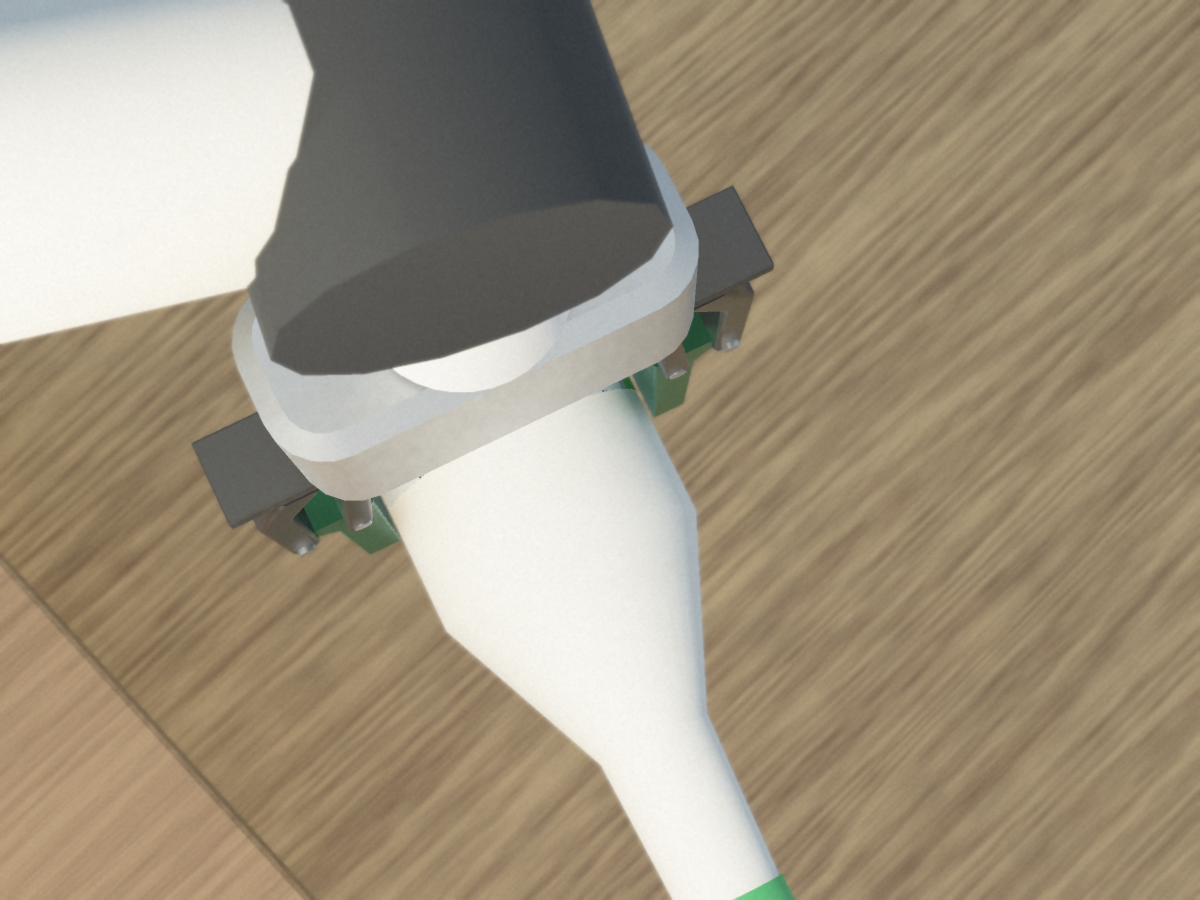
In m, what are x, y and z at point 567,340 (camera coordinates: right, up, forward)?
(-0.006, 0.022, 0.456)

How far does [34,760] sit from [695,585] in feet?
1.272

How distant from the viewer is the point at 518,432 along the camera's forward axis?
0.600m

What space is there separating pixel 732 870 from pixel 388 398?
0.679 ft

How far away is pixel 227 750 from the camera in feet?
5.415

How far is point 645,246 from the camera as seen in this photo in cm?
34.0

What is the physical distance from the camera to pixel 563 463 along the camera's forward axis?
1.966 ft

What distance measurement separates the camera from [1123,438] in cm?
170.4

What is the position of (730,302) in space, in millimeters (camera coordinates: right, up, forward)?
(30, 34, 528)

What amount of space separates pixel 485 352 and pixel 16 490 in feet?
4.376

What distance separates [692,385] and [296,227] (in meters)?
1.402

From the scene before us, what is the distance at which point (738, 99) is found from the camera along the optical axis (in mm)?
1756

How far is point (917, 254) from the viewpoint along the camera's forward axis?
173.2cm

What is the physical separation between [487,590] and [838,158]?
119.4cm

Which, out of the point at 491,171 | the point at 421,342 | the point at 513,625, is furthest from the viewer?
the point at 513,625

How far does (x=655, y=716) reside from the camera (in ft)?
1.988

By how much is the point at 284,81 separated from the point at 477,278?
4.0 centimetres

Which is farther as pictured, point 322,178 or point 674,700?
point 674,700

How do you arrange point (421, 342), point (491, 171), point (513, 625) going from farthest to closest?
point (513, 625), point (421, 342), point (491, 171)

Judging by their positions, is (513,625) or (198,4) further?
(513,625)

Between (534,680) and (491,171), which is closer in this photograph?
(491,171)

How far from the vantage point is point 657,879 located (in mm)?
1634

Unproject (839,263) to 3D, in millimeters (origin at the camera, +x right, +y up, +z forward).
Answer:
(180, 140, 1730)
